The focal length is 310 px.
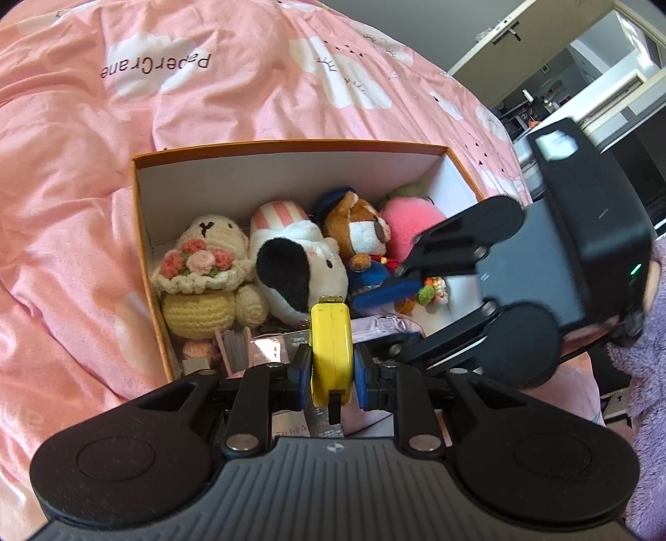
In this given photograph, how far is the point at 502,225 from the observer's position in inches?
6.79

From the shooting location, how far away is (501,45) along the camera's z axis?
1357 mm

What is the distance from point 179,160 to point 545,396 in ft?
1.255

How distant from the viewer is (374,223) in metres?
0.278

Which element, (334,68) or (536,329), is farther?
(334,68)

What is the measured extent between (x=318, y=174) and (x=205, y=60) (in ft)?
0.854

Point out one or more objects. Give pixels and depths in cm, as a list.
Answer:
- pink quilt [75, 217]: 18.9 cm
- crochet doll [205, 274]: 18.0 cm
- yellow tape measure [331, 354]: 14.6 cm
- fox plush [353, 233]: 26.8 cm
- pink plush [411, 224]: 30.3 cm
- orange-rimmed box [138, 217]: 14.6 cm

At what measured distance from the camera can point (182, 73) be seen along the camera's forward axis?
30.7 cm

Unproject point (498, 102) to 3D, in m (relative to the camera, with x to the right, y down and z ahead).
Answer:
(1.359, -1.455, 2.019)

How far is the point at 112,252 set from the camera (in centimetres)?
19.9

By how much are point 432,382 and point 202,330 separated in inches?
5.72

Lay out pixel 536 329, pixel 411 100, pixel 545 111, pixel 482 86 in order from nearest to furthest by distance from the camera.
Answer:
pixel 536 329 < pixel 411 100 < pixel 482 86 < pixel 545 111

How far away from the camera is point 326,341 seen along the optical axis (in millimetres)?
149

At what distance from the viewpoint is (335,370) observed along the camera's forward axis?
5.60 inches

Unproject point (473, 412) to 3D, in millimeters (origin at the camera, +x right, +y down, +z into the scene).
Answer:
(35, 34, 68)

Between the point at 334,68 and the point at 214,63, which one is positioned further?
the point at 334,68

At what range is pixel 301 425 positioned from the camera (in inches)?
7.08

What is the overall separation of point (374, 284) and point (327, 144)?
126 millimetres
